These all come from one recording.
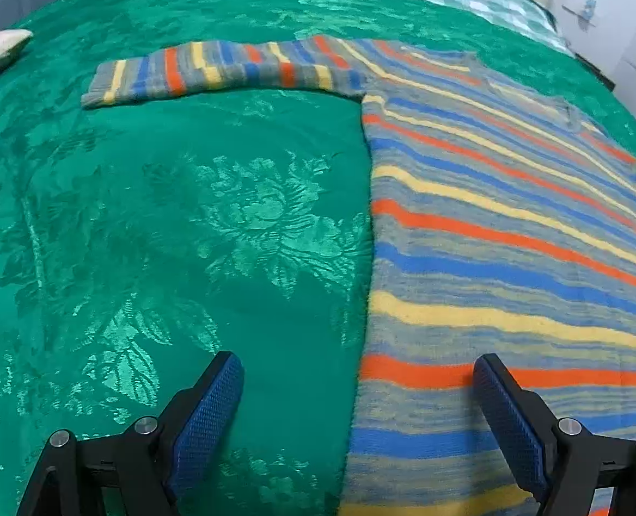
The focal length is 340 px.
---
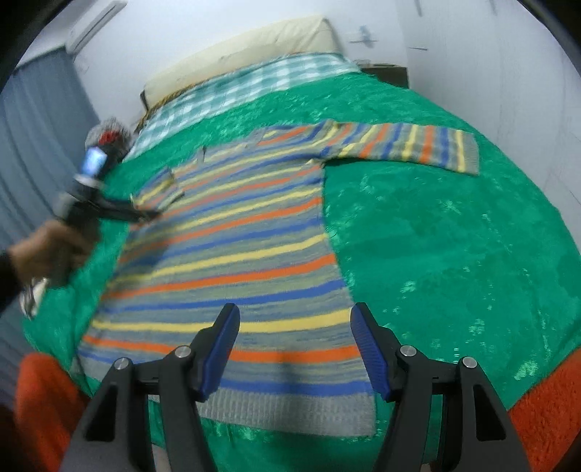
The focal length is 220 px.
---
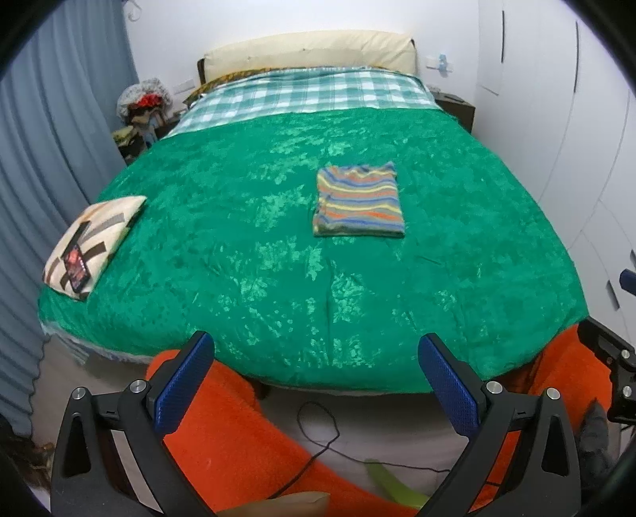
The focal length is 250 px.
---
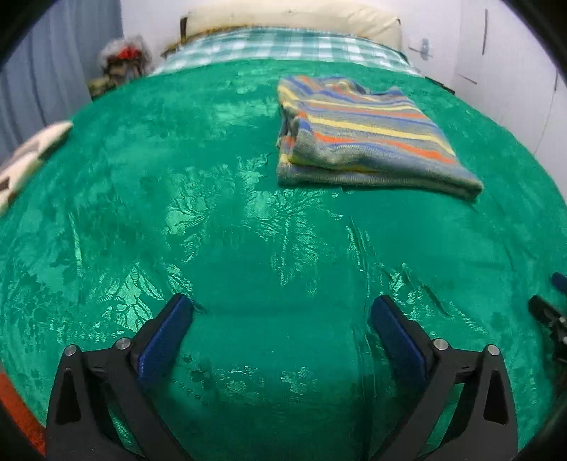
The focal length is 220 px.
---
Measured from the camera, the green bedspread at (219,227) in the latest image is 12.5 cm away.
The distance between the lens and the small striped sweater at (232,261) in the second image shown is 23.6 cm.
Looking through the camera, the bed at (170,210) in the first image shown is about 15.6 cm away.
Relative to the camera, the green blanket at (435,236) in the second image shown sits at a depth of 19.2 cm.
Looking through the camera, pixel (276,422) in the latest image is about 6.7 cm away.
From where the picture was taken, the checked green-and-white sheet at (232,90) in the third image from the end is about 118.2 cm away.
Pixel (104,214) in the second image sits 20.9 cm from the camera.
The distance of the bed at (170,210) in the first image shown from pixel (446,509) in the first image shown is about 17.6 cm.
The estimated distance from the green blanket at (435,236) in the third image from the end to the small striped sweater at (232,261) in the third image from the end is 21.4 cm.
